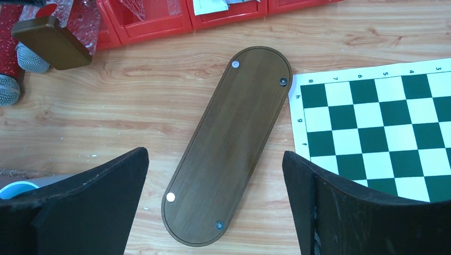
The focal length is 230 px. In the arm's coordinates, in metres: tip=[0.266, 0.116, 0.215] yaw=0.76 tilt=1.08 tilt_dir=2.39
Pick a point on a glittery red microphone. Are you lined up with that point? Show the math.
Glittery red microphone: at (11, 95)
Where the gripper would land, going straight down: (233, 164)
Error right in the picture: about -0.375 m
Error up in the picture: about 0.118 m
Picture right, in the arm's axes = (cos(yaw), sin(yaw)) = (cos(0.76), sin(0.76)) = (0.725, 0.689)
Picture up, in the arm's axes = (-sin(yaw), cos(yaw)) = (-0.689, 0.725)
Move = error right * picture right + error up * picture up = -0.375 * (0.725, 0.689) + 0.118 * (-0.689, 0.725) = (-0.353, -0.173) m
New position = tip + move = (0.266, 0.116) + (-0.353, -0.173) = (-0.087, -0.057) m
Length of the move = sqrt((-0.353)^2 + (-0.173)^2) = 0.393 m
Lined up (within 0.02 m)? 0.393 >= 0.02, so no
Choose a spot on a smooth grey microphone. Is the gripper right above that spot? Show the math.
Smooth grey microphone: at (32, 63)
Where the gripper would land, going straight down: (233, 164)
Error right in the picture: about -0.334 m
Error up in the picture: about 0.167 m
Picture right, in the arm's axes = (cos(yaw), sin(yaw)) = (cos(0.76), sin(0.76)) = (0.725, 0.689)
Picture up, in the arm's axes = (-sin(yaw), cos(yaw)) = (-0.689, 0.725)
Move = error right * picture right + error up * picture up = -0.334 * (0.725, 0.689) + 0.167 * (-0.689, 0.725) = (-0.357, -0.109) m
New position = tip + move = (0.266, 0.116) + (-0.357, -0.109) = (-0.091, 0.007) m
Length of the move = sqrt((-0.357)^2 + (-0.109)^2) = 0.373 m
Lined up (within 0.02 m)? 0.373 >= 0.02, so no
